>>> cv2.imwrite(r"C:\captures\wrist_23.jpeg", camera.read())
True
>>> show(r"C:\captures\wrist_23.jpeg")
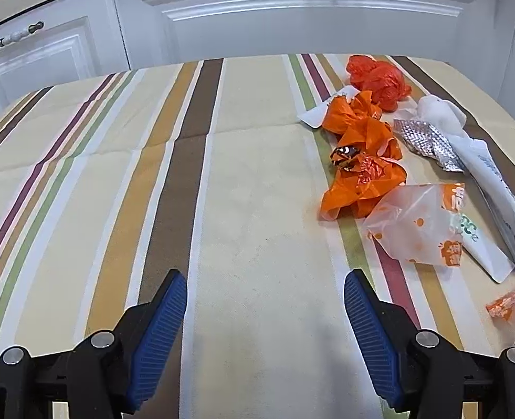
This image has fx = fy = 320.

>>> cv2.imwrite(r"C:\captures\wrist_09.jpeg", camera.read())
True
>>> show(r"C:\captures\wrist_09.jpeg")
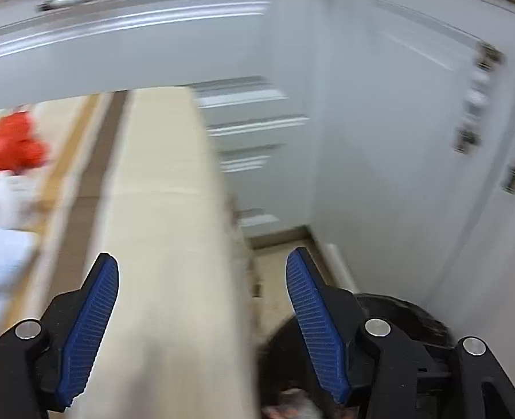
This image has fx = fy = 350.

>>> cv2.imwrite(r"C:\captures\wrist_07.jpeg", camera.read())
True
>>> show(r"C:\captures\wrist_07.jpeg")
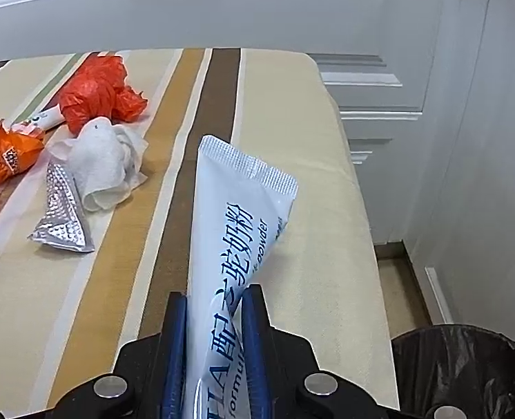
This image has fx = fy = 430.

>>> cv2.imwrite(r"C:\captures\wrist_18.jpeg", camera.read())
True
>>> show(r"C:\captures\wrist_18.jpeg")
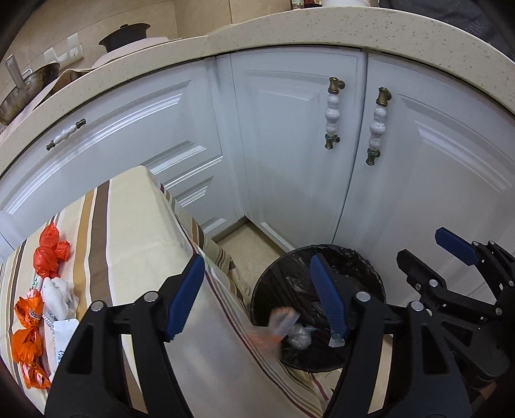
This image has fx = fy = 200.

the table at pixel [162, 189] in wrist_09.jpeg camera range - 256 mm
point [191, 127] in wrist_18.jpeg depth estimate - 489 mm
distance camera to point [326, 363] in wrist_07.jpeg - 165 mm
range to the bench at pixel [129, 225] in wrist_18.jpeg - 197 mm
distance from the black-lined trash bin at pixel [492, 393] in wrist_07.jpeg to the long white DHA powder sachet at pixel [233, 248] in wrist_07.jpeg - 452 mm
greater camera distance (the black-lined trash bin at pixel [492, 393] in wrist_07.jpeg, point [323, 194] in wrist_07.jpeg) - The black-lined trash bin at pixel [492, 393] in wrist_07.jpeg
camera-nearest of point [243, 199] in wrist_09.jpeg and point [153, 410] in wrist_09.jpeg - Point [153, 410] in wrist_09.jpeg
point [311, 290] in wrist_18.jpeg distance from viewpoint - 398 mm
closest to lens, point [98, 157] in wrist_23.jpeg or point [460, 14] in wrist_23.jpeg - Point [98, 157] in wrist_23.jpeg
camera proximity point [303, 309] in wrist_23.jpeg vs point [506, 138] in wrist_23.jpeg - Point [303, 309] in wrist_23.jpeg
